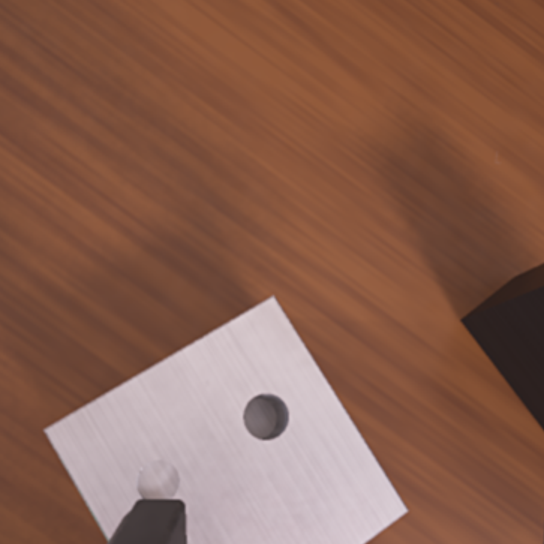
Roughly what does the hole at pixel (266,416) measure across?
Roughly 1.2 cm

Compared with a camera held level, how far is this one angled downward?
Roughly 73°

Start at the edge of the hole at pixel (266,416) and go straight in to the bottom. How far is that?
Roughly 2.3 cm

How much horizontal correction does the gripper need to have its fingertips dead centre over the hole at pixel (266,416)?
Roughly 2.9 cm

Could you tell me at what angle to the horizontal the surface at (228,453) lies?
Roughly 0°

